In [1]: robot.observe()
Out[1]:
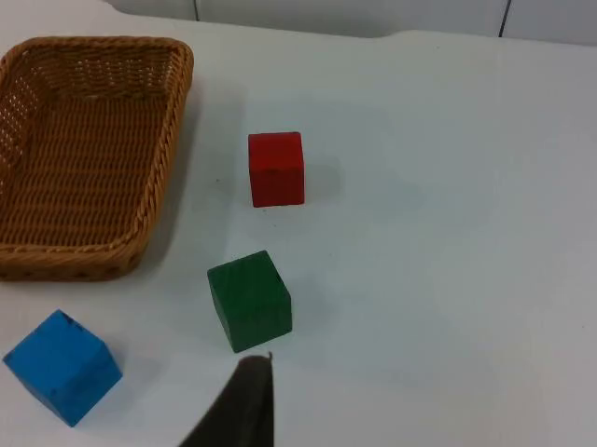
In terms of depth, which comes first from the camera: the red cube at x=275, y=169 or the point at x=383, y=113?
The red cube at x=275, y=169 is nearer the lens.
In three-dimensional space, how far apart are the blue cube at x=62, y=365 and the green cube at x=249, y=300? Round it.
About 13 cm apart.
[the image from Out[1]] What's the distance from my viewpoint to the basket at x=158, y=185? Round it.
Approximately 46 cm.
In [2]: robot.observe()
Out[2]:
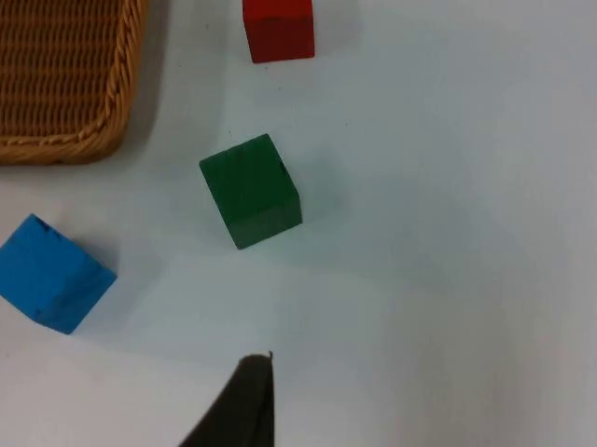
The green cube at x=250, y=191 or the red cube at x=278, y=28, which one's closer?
The green cube, I think.
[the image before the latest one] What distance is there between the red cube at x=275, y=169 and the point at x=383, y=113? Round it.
It comes to 18 cm.
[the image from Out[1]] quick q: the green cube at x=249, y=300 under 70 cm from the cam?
Yes
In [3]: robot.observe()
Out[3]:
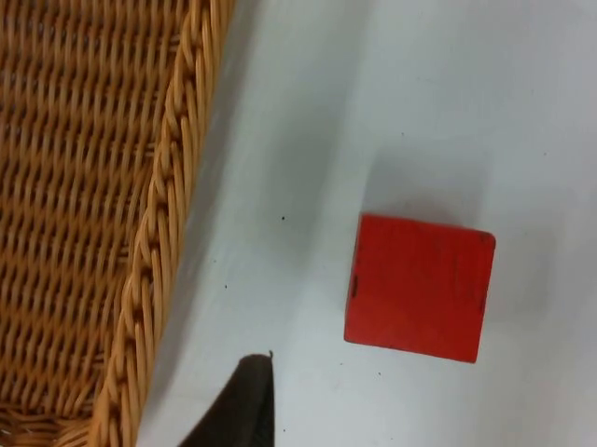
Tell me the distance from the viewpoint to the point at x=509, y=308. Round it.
26 cm from the camera.
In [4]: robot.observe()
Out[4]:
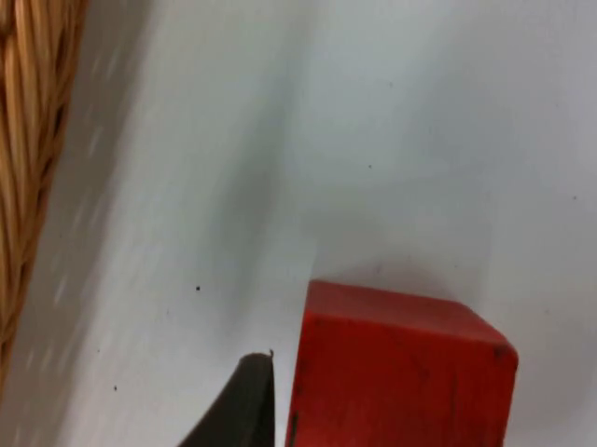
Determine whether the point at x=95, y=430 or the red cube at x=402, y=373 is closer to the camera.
The red cube at x=402, y=373 is closest.
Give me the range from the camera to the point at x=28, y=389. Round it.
Maybe 19 cm.
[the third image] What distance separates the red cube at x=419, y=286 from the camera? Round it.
I'd estimate 21 cm.
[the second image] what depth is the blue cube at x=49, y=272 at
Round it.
About 34 cm.
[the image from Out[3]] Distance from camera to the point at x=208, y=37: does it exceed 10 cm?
Yes
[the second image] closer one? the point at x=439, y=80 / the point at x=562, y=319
The point at x=562, y=319 is closest.
